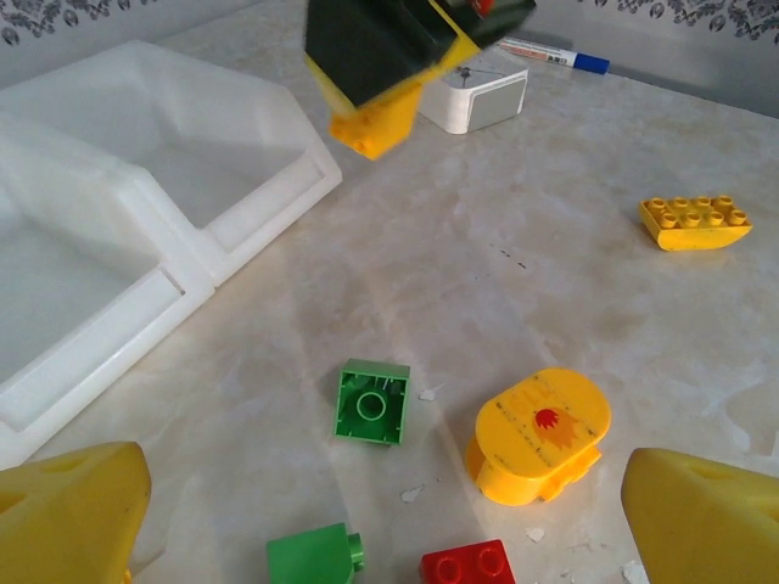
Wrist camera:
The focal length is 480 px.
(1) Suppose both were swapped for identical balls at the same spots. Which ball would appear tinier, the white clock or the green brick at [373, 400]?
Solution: The white clock.
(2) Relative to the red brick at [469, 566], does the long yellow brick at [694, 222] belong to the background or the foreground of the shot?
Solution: The background.
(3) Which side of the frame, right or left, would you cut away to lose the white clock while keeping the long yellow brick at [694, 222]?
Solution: Left.
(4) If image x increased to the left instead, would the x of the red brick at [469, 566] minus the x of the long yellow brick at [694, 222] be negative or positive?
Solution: Positive.
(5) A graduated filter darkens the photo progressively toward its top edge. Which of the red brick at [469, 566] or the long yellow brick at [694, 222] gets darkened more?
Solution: The long yellow brick.
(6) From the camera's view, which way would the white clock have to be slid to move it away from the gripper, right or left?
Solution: Right.
